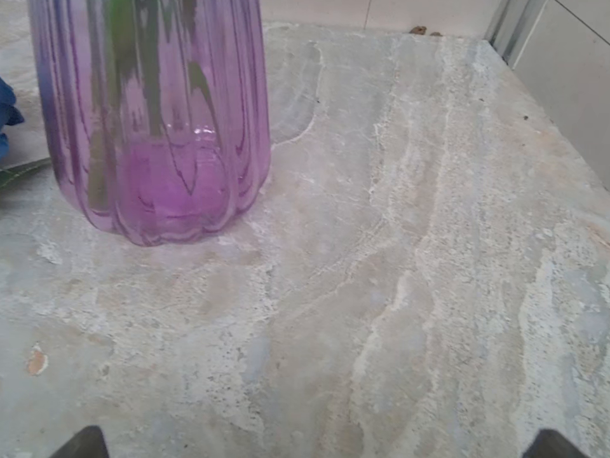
### I want to touch the blue-to-purple vase at (147, 62). How should I move, in my own frame in millimeters? Number only. Positive means left and up and forward.
68, 57, 107

